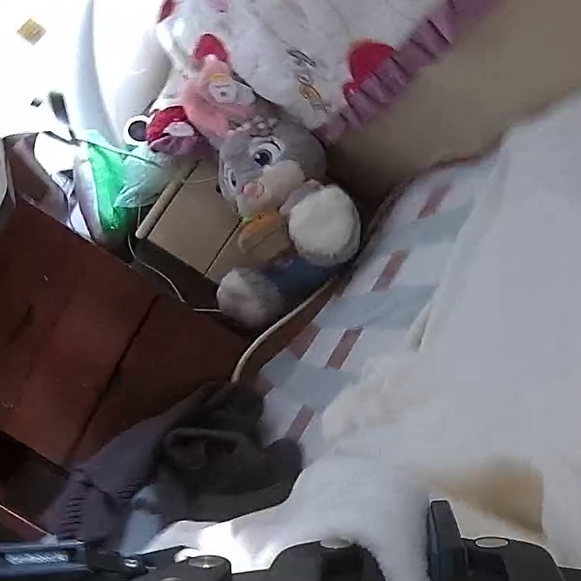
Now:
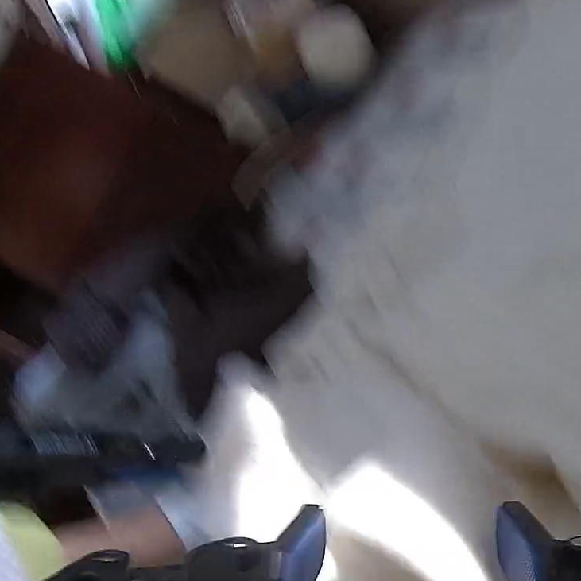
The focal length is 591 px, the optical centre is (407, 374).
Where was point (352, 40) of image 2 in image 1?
[340, 210]
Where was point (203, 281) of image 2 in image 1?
[195, 470]
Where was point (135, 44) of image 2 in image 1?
[132, 216]
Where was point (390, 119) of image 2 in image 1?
[377, 295]
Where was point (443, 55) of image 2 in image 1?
[426, 225]
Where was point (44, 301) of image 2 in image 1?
[46, 471]
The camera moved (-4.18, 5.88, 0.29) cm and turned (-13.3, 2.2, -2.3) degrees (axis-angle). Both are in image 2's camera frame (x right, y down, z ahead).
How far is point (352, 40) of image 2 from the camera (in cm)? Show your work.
Match in image 1: (340, 210)
Lens distortion: too large to triangulate
Estimated depth ≈ 84.2 cm
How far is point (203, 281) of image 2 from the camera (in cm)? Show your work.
Match in image 1: (195, 470)
Lens distortion: too large to triangulate
Estimated depth ≈ 67.0 cm
